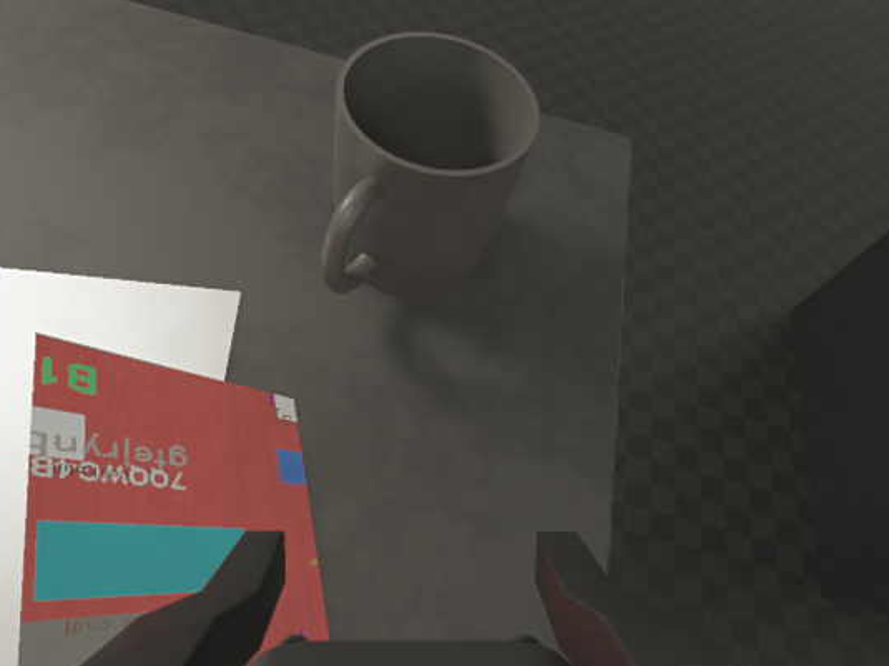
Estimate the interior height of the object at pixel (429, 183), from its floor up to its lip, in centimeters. 8.5 centimeters.
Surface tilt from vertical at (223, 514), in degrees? 44°.
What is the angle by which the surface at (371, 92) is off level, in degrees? 89°.
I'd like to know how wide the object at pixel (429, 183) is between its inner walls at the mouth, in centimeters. 7.8 centimeters.
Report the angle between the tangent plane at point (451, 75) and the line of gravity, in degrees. 0°.
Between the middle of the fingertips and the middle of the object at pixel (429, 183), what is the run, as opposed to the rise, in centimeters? 18.2 centimeters.
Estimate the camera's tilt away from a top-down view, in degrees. 32°.
